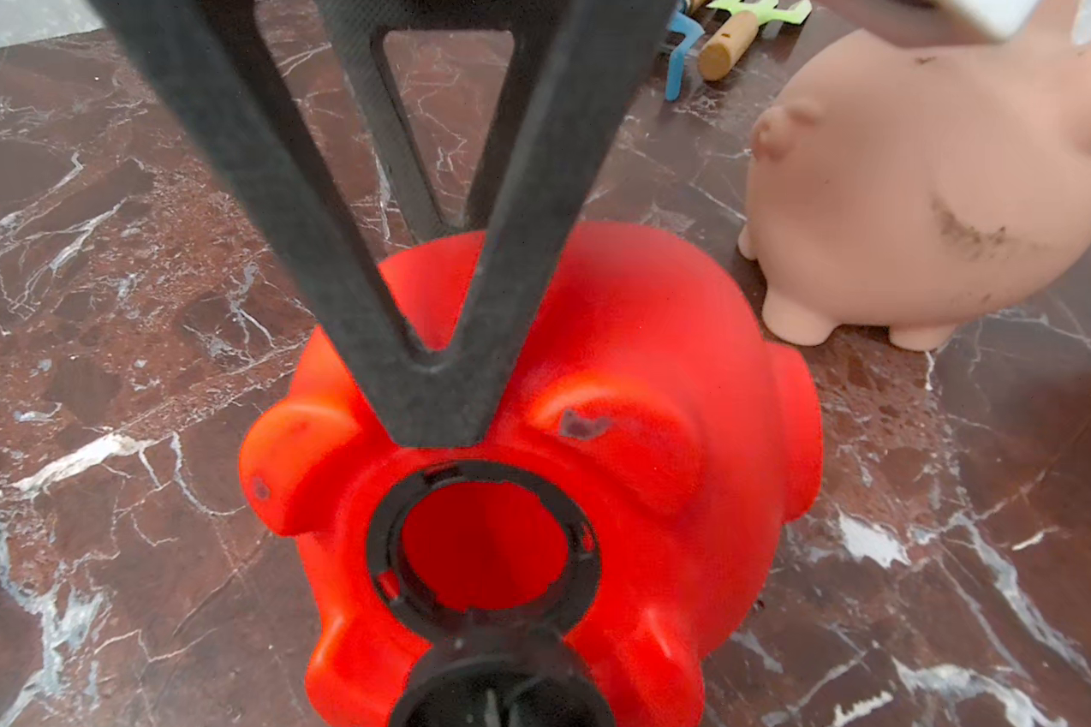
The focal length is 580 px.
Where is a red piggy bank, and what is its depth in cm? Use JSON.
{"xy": [635, 479], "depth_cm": 9.0}
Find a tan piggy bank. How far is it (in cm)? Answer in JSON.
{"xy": [938, 165], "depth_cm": 17.9}
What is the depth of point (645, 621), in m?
0.104
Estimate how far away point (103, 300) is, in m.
0.254
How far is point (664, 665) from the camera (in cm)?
10.2
